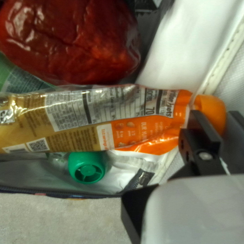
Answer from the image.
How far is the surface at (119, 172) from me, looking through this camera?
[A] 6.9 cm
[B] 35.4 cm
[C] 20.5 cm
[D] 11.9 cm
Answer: C
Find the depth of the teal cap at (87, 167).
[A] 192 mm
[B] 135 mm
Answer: A
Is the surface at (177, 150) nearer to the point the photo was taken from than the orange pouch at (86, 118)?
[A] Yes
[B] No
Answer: B
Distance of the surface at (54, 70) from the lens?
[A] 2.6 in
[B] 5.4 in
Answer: B
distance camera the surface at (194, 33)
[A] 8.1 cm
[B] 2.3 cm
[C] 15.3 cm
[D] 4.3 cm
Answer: C
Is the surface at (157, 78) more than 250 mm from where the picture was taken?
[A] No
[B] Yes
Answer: A
